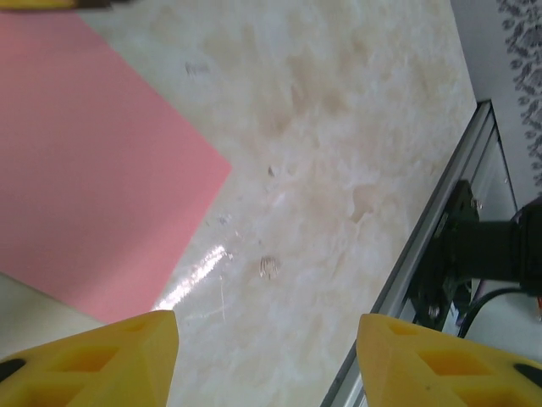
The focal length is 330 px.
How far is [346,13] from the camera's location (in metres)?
0.270

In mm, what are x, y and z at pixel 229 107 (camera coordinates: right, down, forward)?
(-20, -55, 185)

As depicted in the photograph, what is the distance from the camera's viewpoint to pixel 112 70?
0.143 m

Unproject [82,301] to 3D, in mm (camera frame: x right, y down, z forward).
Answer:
(-72, 38, 131)

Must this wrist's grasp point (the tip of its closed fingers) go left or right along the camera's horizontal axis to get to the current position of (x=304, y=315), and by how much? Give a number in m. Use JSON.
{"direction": "right", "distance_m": 0.024}

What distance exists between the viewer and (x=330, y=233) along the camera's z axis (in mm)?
239

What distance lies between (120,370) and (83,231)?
3.44 inches

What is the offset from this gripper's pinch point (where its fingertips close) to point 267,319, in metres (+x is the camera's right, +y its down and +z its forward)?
(0.000, 0.031, 0.101)

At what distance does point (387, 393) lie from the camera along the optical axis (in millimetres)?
73

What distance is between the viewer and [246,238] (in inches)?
7.39

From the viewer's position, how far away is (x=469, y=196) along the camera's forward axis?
41.9 cm

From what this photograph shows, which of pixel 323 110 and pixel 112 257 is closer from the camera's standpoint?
pixel 112 257

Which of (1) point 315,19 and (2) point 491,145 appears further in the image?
(2) point 491,145

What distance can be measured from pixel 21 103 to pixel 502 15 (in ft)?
1.960

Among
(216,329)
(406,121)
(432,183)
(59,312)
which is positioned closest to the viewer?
(59,312)

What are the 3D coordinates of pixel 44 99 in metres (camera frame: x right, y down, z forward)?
(-0.084, -0.041, 0.125)

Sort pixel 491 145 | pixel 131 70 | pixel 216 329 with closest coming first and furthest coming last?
pixel 131 70 < pixel 216 329 < pixel 491 145

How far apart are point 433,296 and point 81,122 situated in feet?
1.079

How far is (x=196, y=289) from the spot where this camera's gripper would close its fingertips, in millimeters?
79

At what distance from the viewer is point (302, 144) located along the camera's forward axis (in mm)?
224

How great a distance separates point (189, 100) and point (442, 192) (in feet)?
1.081

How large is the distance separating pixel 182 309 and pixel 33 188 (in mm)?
81

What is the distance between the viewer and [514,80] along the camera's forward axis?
20.00 inches

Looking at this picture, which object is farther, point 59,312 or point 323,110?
point 323,110

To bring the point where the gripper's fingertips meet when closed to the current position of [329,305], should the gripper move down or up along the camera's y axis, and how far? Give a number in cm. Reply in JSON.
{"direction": "down", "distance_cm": 3.5}

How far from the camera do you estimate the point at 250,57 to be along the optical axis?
0.645 ft

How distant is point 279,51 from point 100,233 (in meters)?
0.156
